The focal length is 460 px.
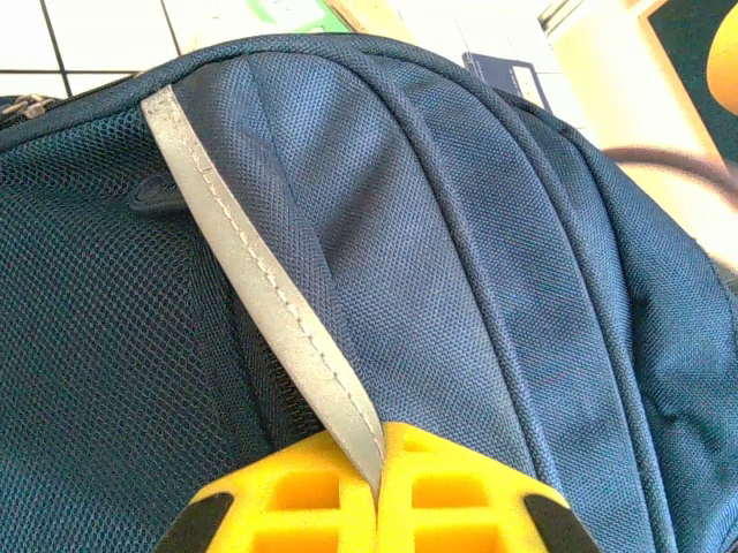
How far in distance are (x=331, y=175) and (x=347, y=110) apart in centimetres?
1.9

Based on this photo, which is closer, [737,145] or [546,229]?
[546,229]

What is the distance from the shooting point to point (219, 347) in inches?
3.78

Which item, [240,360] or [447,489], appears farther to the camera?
[240,360]

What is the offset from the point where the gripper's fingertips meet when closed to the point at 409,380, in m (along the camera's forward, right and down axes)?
(0.007, 0.008, -0.012)

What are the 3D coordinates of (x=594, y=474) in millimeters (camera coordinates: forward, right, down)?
(117, 59, 51)

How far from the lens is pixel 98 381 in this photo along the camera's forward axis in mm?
99

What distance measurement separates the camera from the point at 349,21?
51.9cm

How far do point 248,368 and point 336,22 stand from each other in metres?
0.53

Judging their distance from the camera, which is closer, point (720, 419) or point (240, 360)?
point (240, 360)

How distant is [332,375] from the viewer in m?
0.07

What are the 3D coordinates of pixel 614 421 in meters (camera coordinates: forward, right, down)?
(0.121, 0.066, 0.038)

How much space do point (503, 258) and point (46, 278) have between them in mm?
110

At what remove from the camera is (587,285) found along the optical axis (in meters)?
0.13

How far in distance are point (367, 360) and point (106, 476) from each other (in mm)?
61

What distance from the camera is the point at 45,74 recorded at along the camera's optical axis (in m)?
0.37

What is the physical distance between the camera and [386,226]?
0.11m

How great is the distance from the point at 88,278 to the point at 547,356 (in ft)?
0.37

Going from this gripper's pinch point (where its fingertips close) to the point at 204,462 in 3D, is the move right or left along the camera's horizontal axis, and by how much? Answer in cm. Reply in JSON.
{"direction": "left", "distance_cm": 3.6}

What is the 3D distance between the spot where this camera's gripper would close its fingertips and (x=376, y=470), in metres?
0.02

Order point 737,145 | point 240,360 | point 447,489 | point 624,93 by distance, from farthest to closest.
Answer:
1. point 624,93
2. point 737,145
3. point 240,360
4. point 447,489

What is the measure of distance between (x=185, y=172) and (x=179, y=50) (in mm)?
432

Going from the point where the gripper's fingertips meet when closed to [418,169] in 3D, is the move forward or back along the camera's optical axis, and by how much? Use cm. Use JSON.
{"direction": "forward", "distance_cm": 2.1}

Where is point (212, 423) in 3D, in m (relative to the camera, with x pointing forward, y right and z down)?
(0.096, -0.033, 0.031)

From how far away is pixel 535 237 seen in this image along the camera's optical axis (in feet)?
0.41

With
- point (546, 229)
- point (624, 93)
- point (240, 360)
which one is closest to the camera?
point (240, 360)

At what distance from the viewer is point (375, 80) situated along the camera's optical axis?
116 millimetres
